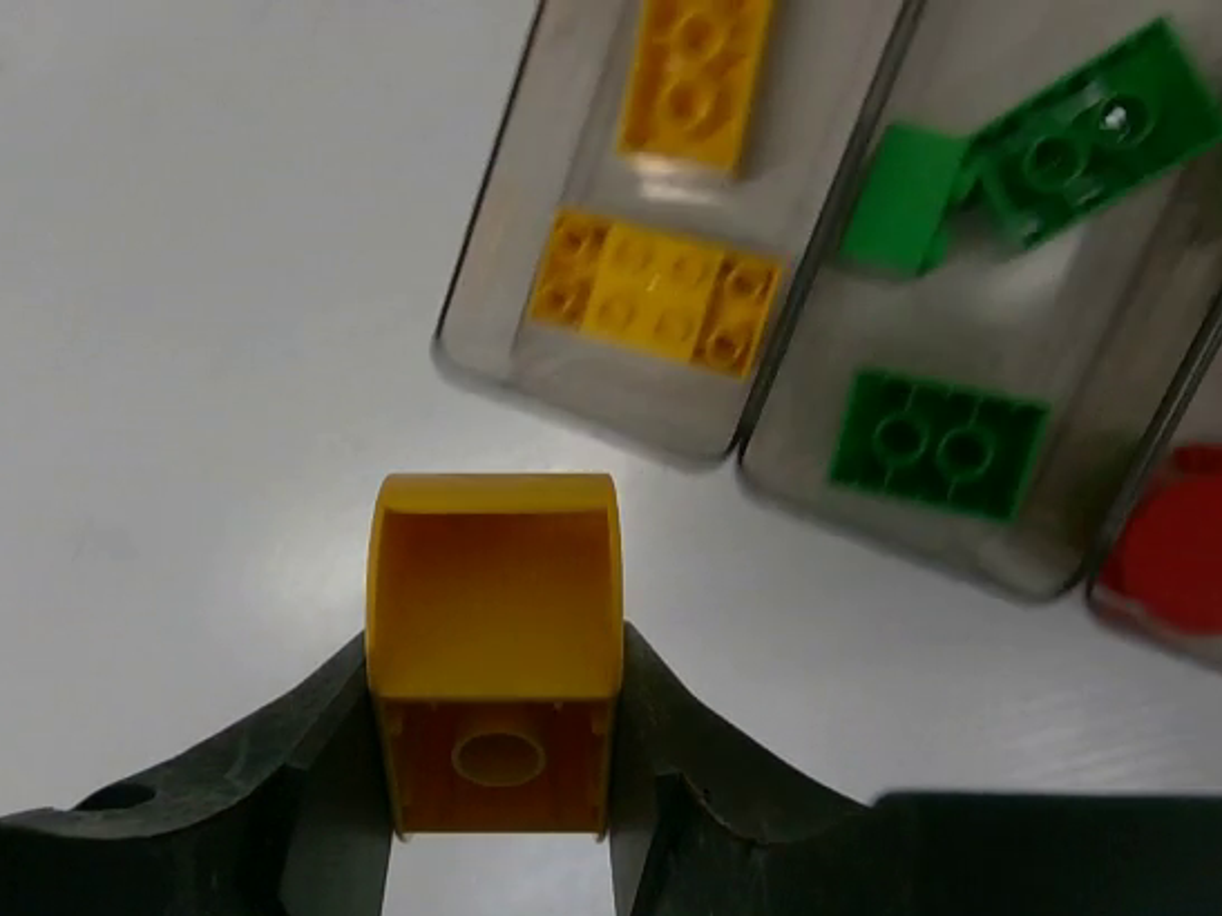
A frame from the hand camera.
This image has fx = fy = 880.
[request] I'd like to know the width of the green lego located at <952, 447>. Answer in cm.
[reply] 3.0 cm.
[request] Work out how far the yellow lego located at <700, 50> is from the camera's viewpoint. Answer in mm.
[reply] 224 mm.
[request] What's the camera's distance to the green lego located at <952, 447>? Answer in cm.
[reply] 22.1 cm.
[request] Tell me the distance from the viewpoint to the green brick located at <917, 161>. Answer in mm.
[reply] 207 mm.
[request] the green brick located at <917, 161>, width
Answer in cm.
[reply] 2.1 cm.
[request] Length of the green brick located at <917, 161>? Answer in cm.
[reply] 3.3 cm.
